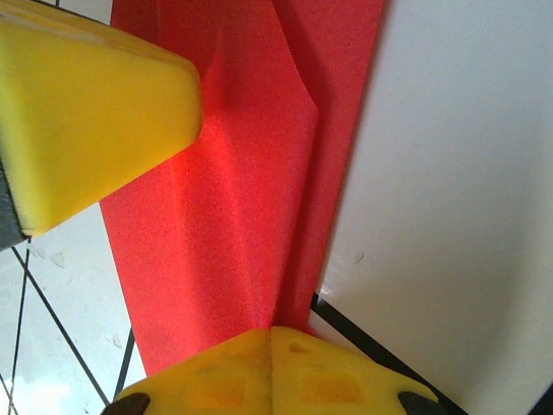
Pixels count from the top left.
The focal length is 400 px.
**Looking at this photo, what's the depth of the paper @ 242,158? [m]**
0.095 m.

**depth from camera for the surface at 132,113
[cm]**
7.1 cm.

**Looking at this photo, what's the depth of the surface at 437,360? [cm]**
7.2 cm.

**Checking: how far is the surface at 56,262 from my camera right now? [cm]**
18.1 cm.

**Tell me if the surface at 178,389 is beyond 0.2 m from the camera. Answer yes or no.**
No.

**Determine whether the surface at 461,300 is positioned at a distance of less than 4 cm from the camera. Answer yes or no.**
No.

